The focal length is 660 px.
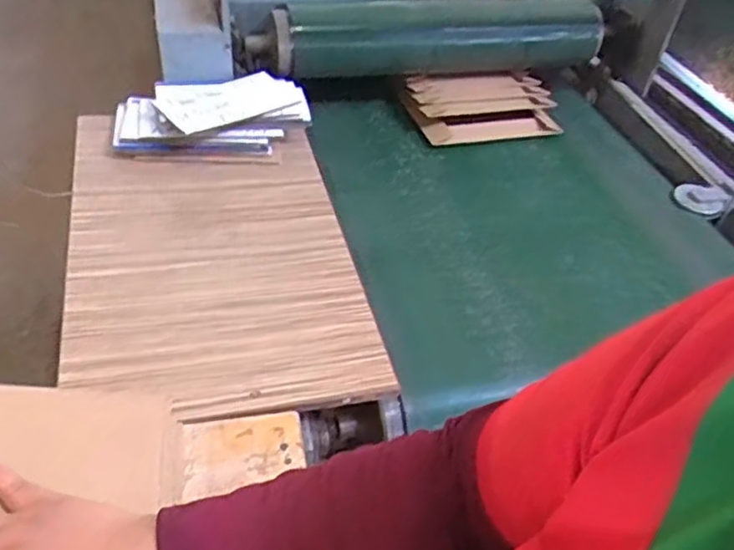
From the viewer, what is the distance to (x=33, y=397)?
461mm

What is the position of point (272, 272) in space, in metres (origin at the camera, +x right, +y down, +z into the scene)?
(-0.145, -0.003, 1.016)

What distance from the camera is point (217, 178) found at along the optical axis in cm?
114.8

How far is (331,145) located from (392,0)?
309mm

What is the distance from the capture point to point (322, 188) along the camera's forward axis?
1.161 m

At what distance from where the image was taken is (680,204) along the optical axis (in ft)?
4.599

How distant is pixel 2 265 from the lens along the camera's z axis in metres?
1.826

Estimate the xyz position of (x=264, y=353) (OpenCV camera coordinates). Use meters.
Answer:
(-0.138, 0.107, 0.889)

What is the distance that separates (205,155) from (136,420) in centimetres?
75.0

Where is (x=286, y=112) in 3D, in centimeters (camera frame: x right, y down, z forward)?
(-14.9, -30.0, 121.5)

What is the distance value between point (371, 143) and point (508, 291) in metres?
0.493

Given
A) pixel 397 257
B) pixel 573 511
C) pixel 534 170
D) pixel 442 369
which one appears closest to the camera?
pixel 573 511

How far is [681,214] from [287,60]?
877 millimetres

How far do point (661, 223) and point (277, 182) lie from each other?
31.24 inches

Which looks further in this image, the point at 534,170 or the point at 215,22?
the point at 534,170

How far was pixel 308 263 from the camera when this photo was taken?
102.9 cm

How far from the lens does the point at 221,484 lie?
2.291 feet

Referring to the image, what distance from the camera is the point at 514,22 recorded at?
155.8 cm

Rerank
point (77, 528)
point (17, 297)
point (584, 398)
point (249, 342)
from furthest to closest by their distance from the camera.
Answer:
point (17, 297)
point (249, 342)
point (77, 528)
point (584, 398)

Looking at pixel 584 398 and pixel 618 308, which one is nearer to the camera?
pixel 584 398

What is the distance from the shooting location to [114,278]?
0.956 metres

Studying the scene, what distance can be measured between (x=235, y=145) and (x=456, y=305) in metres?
0.483
